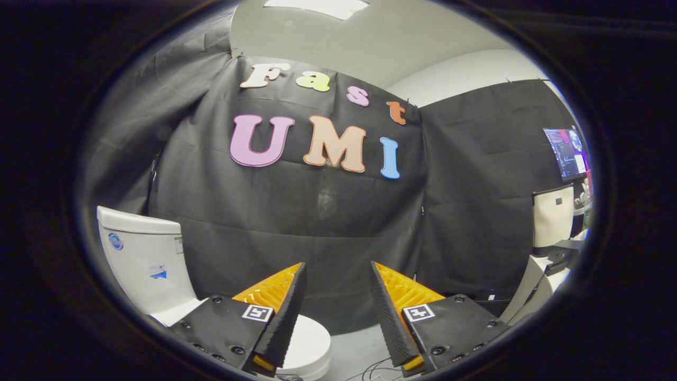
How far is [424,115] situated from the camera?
4.618 ft

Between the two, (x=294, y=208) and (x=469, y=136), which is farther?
(x=469, y=136)

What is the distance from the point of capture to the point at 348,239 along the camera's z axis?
867 millimetres

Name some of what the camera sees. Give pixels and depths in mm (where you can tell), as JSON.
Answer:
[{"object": "black cloth wall", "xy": [297, 222], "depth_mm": 769}, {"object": "toilet", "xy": [158, 275]}, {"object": "closed lid", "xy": [310, 345]}, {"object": "lit monitor", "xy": [566, 154]}]

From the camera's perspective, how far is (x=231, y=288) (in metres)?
0.541

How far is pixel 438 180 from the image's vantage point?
3.868 feet

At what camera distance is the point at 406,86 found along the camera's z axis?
183.5 centimetres

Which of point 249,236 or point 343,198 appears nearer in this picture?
point 249,236

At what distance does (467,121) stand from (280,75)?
1463mm

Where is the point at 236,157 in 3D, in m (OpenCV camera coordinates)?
(-0.487, -0.185, 0.713)

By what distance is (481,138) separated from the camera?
2.992 feet

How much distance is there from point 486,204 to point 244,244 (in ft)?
4.545

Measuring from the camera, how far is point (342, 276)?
0.792 m

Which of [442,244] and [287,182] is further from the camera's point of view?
[442,244]

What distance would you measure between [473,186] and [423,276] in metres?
0.823

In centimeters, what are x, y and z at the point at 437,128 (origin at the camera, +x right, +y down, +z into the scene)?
(86.7, -64.7, 127.3)

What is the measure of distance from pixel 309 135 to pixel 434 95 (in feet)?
5.291

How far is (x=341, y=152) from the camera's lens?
35.87 inches
